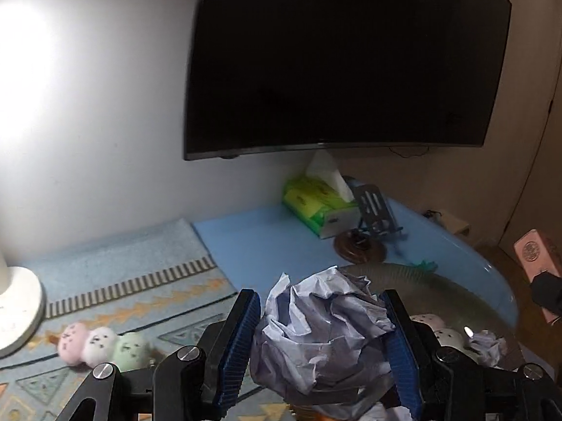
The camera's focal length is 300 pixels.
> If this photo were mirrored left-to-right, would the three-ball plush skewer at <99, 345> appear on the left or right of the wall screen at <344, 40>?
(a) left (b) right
(b)
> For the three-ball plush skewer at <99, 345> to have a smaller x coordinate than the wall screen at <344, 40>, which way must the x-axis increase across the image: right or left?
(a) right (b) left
(a)
